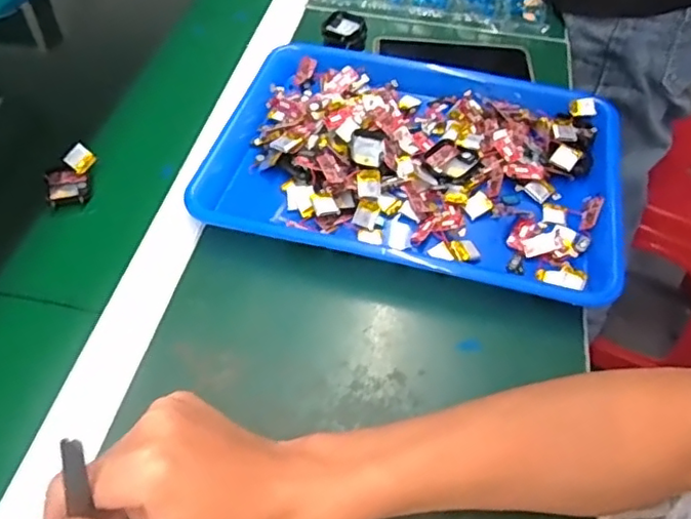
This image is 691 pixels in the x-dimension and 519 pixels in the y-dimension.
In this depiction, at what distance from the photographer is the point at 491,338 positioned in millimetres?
430

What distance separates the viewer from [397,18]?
698mm

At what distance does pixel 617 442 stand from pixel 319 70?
424 millimetres

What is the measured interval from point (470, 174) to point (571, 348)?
0.542 ft

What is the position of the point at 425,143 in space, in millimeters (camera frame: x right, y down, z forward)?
(70, -102, 538)

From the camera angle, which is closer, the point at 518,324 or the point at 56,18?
the point at 518,324

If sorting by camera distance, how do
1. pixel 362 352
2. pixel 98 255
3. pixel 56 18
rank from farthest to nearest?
pixel 56 18 > pixel 98 255 > pixel 362 352

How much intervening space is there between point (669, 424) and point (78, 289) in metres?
0.40

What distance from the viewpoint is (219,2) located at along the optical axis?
5.341ft

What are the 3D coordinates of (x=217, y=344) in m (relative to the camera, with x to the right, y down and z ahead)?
(-0.088, 0.058, 0.425)

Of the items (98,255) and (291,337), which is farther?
(98,255)

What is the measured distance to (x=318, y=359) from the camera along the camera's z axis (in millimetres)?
419

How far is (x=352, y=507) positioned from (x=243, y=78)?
44.5 cm

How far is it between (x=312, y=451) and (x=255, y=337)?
123 millimetres

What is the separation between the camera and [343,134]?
1.746 ft

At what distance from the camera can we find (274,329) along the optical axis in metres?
0.43

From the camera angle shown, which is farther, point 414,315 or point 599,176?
point 599,176

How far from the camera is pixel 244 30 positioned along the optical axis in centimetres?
66.6

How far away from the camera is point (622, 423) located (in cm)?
33.1

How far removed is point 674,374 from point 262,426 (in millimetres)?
246

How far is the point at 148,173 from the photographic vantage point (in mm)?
533

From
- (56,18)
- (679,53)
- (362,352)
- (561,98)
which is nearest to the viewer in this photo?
(362,352)

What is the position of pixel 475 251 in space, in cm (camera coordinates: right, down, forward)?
(9.9, -0.6, 47.1)
